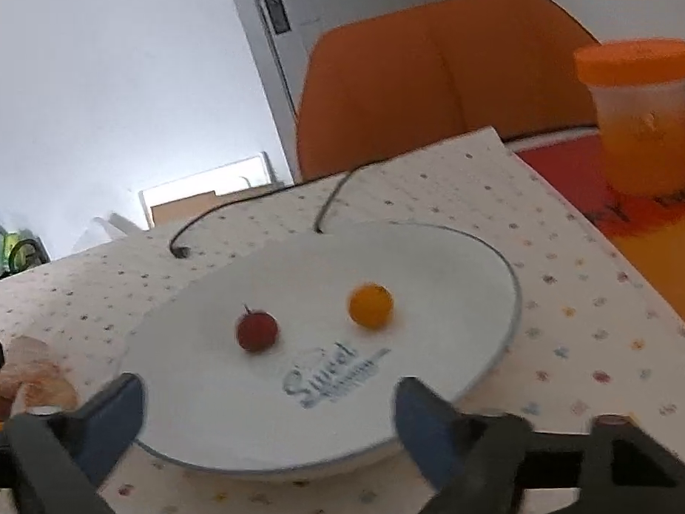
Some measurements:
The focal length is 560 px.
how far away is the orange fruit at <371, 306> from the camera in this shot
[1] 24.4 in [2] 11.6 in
2
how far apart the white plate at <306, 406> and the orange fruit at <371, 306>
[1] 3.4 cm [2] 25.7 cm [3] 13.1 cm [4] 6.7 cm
4
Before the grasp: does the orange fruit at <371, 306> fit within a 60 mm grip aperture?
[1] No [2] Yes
2
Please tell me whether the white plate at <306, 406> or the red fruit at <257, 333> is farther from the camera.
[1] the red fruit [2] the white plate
1
